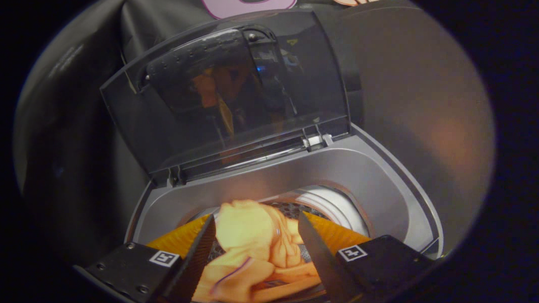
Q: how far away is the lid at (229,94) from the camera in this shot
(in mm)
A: Maybe 188 mm.
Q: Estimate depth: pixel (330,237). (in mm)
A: 93 mm from the camera.
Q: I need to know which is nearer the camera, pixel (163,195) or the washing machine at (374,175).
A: The washing machine at (374,175) sits closer.
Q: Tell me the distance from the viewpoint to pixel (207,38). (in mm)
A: The camera is 137 mm from pixel (207,38).
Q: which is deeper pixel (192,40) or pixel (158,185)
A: Pixel (158,185) is further.
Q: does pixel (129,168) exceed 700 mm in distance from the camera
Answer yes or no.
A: No
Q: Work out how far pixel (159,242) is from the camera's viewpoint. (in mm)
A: Roughly 74 mm from the viewpoint.
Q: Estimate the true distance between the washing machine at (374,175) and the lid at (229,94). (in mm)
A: Somewhere around 206 mm.
